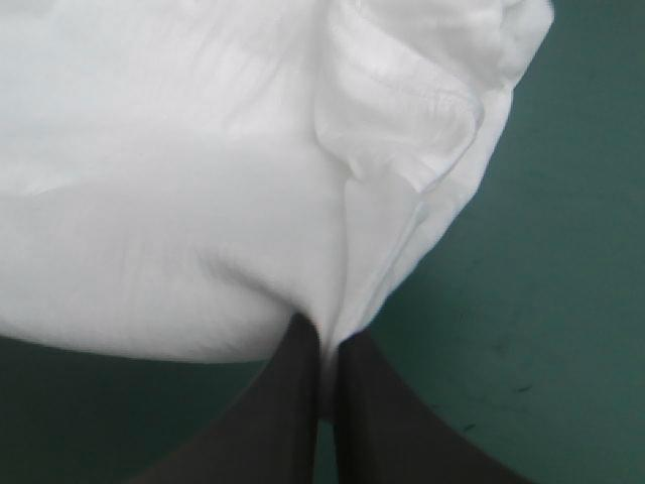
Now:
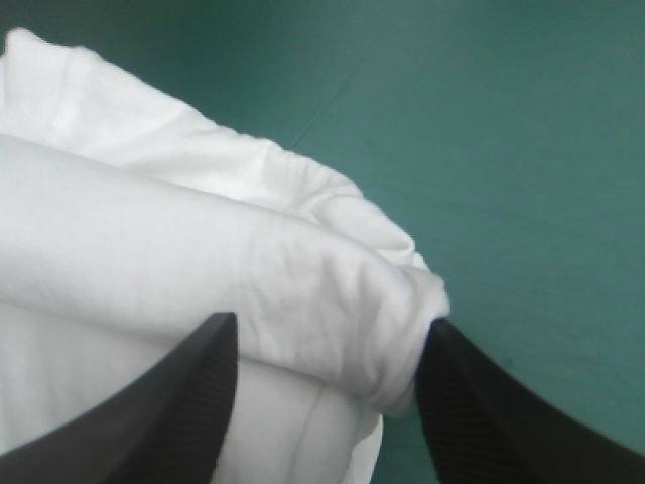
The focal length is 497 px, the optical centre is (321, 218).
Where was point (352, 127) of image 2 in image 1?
out of view
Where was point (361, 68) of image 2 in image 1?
out of view
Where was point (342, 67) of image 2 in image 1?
out of view
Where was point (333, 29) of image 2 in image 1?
out of view
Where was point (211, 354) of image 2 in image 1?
on the gripper
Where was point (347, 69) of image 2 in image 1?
out of view
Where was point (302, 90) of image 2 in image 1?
out of view
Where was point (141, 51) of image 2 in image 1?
out of view
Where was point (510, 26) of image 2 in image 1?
out of view
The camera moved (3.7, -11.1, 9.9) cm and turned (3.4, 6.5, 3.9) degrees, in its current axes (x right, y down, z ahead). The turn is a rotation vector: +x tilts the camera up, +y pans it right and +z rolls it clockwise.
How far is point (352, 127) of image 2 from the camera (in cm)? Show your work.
Match in image 1: out of view, so can't triangulate
Depth ≈ 17.8 cm
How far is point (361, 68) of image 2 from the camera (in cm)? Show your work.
Match in image 1: out of view, so can't triangulate
Depth ≈ 18.0 cm
